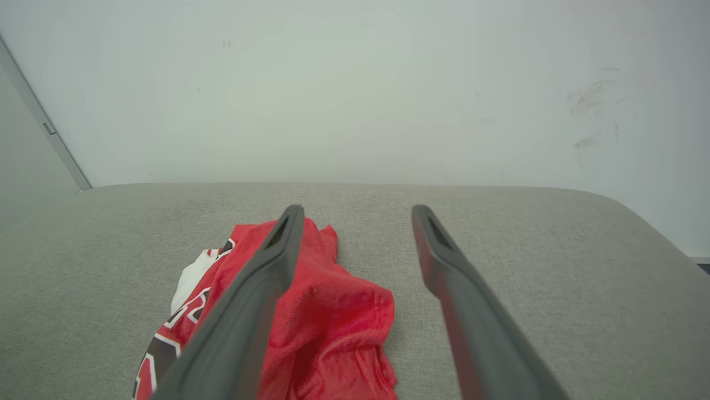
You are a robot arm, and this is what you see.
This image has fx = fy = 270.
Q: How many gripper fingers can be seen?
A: Two
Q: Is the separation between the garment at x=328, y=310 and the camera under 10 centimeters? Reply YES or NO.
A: NO
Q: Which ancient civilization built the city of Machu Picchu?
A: The Inca civilization built Machu Picchu in the 15th century.
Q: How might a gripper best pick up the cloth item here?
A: Pinch a raised fold and lift
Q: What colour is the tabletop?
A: Grey
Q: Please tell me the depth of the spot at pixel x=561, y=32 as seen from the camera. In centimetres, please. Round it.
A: 47
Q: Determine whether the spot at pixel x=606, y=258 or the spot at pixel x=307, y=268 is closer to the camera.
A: spot at pixel x=307, y=268
